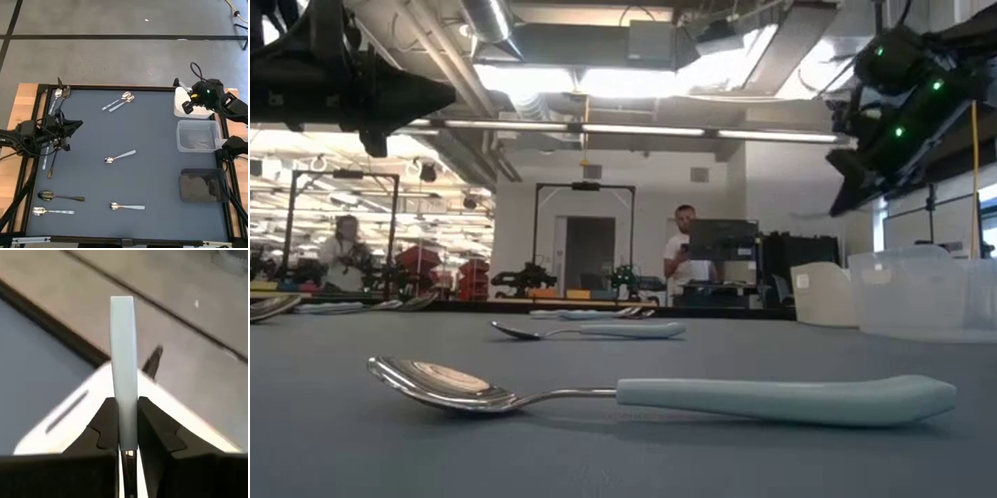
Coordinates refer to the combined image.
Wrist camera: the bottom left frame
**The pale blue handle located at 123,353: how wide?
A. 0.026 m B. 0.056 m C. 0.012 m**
C

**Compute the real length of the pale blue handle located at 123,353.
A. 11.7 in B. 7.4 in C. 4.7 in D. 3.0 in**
D

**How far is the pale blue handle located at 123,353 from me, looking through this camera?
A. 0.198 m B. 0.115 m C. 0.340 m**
B

